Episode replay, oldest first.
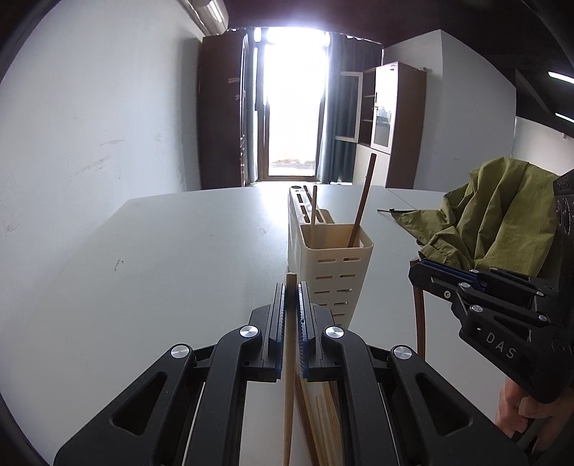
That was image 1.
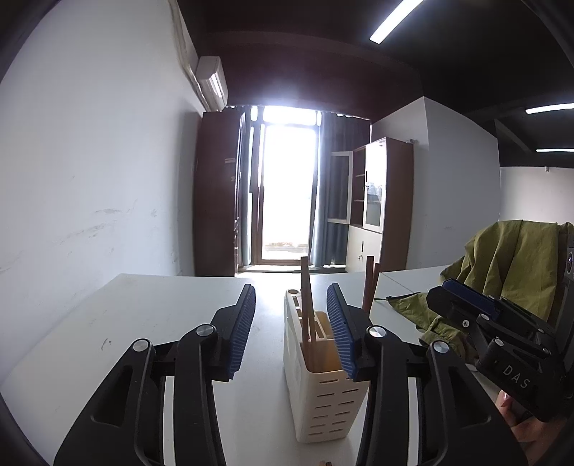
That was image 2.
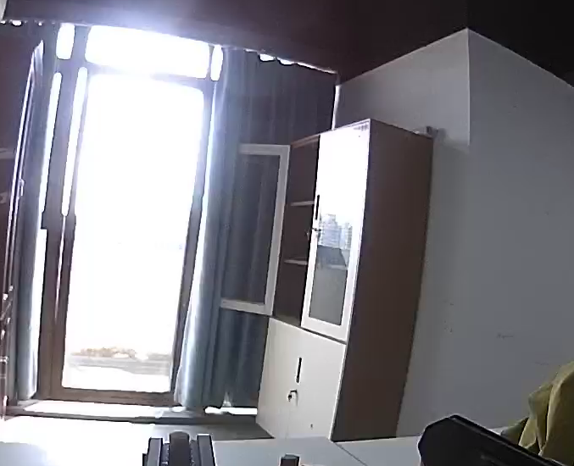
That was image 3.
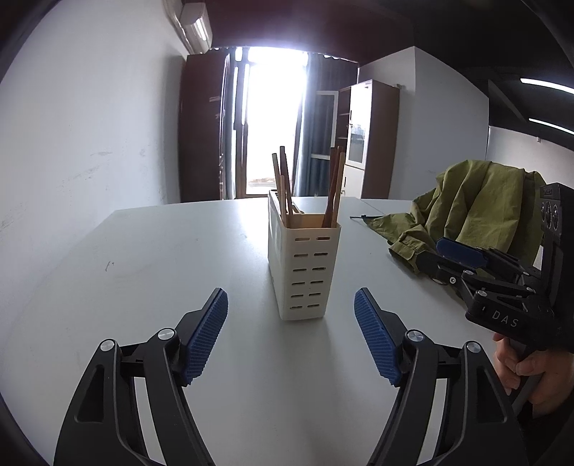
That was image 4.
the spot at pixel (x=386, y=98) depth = 196.2 centimeters
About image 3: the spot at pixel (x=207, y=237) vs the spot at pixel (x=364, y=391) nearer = the spot at pixel (x=364, y=391)
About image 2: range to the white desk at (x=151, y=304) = 54.7 centimeters
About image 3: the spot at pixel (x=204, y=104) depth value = 346.6 centimeters
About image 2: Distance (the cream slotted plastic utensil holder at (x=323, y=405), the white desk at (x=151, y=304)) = 58.2 centimeters
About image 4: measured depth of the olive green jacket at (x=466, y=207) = 47.5 centimeters
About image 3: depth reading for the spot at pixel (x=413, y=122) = 284.0 centimeters
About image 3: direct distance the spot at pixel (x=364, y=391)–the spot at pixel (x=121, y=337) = 169.8 centimeters
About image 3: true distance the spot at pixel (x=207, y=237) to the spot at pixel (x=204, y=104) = 93.3 centimeters
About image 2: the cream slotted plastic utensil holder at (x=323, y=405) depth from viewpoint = 18.7 centimeters
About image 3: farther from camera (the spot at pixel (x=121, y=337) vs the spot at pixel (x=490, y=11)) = the spot at pixel (x=121, y=337)
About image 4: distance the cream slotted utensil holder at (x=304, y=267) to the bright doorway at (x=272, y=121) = 331.3 centimeters
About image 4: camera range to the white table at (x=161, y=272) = 42.4 centimeters
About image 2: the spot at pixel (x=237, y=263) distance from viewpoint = 287.6 centimeters
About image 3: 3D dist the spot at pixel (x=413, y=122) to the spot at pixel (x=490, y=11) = 81.6 centimeters
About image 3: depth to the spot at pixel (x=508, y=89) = 254.6 centimeters
